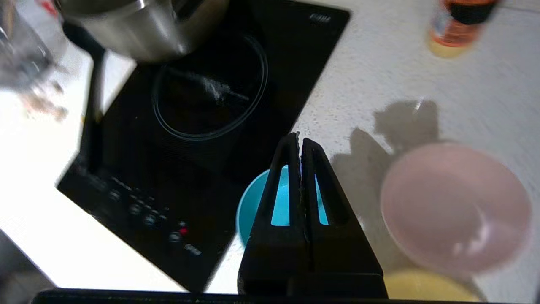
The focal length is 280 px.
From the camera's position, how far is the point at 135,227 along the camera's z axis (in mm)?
368

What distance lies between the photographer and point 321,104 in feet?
1.156

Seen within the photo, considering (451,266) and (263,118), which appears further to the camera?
(263,118)

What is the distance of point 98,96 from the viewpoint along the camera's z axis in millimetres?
459

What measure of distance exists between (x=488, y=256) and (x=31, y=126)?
0.687m

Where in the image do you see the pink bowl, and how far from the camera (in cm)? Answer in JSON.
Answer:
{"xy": [456, 206], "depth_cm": 27.6}

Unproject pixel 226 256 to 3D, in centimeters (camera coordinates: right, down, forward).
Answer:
(-5.3, 12.0, 32.8)

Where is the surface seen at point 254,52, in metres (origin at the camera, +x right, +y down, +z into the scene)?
(-0.023, -0.148, 0.397)

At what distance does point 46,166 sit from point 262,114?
37.5cm

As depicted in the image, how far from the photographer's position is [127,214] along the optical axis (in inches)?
14.83

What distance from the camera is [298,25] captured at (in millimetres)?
390

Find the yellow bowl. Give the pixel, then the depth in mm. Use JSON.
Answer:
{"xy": [426, 289], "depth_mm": 271}

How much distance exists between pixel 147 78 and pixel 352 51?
1.034ft

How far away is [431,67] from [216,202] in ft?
1.019

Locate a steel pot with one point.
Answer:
[139, 25]

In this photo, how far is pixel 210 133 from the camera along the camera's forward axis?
1.243 feet

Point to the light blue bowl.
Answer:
(253, 206)

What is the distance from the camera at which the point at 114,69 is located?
1.538 feet

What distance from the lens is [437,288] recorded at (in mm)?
269

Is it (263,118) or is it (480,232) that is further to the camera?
(263,118)
